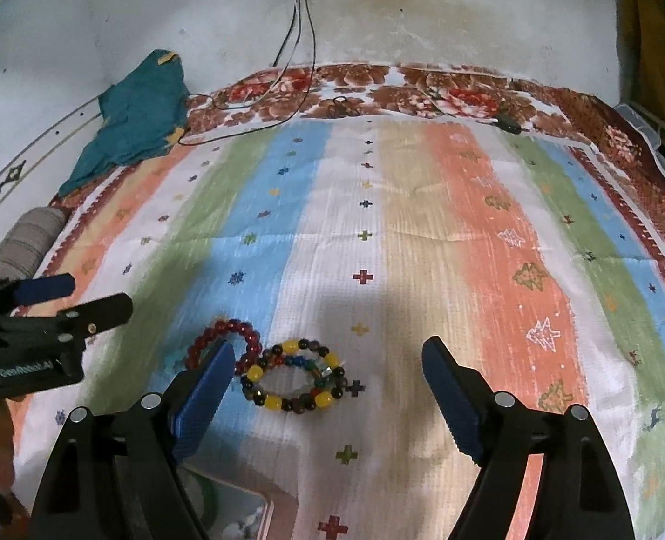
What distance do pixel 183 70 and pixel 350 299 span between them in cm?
110.9

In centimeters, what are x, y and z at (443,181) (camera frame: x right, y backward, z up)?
(16.9, -40.1, 13.6)

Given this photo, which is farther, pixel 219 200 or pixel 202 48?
pixel 202 48

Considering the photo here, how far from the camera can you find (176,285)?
31.6 centimetres

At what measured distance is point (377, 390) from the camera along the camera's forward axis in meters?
0.216

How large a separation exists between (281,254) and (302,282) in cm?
5.3

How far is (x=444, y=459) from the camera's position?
0.552ft

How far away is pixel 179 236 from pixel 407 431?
0.383 metres

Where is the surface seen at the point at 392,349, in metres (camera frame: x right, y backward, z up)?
(0.052, -0.239, -0.069)

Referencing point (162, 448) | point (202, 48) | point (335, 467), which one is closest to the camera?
point (162, 448)

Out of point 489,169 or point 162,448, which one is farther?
point 489,169

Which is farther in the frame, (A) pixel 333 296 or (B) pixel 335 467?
(A) pixel 333 296

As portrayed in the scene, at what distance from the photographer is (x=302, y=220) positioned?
36.7 cm

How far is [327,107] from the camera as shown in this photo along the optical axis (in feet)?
2.175

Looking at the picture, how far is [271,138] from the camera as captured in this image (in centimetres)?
57.0

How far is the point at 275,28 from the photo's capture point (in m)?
0.678

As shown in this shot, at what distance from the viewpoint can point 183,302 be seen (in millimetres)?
298

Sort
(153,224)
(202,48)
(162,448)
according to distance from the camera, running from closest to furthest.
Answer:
1. (162,448)
2. (153,224)
3. (202,48)

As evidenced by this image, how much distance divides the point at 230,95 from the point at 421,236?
0.850 meters

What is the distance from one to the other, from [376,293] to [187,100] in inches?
40.07

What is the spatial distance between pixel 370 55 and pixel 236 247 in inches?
31.50

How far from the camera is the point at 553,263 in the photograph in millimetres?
279

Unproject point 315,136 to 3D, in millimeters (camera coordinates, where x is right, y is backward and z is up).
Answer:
(-35, -550, 278)
